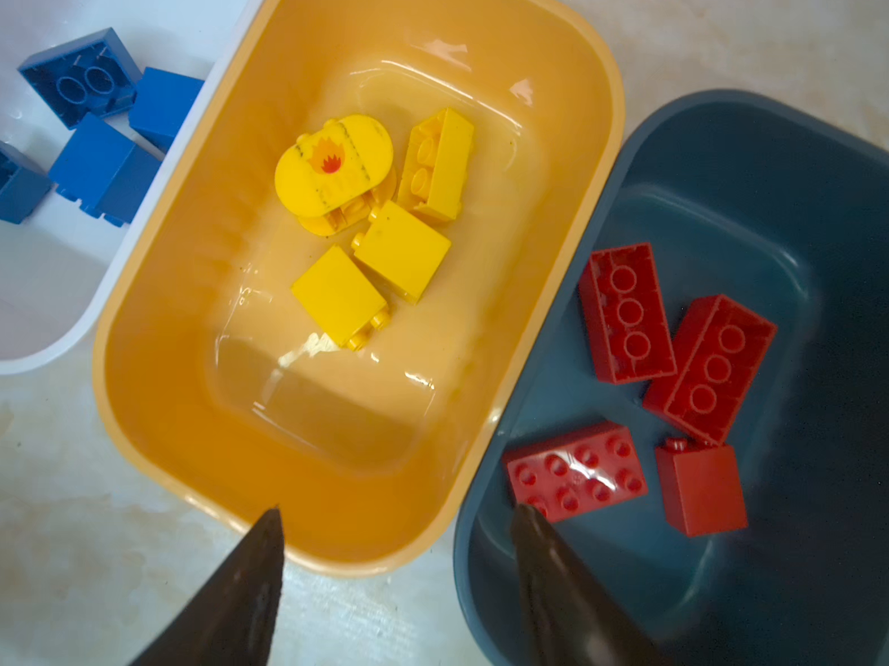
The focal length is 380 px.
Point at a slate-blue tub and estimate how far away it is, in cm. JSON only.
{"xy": [847, 164], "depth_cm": 16.1}
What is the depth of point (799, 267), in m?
0.21
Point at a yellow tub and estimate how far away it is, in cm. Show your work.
Pixel: (133, 400)
Endpoints: (178, 166), (534, 332)
Size in the image = √((534 − 178)² + (332 − 166)²) = 393 px
True size ≈ 16.2 cm
Depth = focal length × true size / size in the image = 380 × 16.2 / 393 = 15.7 cm
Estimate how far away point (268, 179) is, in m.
0.21
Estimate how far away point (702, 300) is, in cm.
19.9
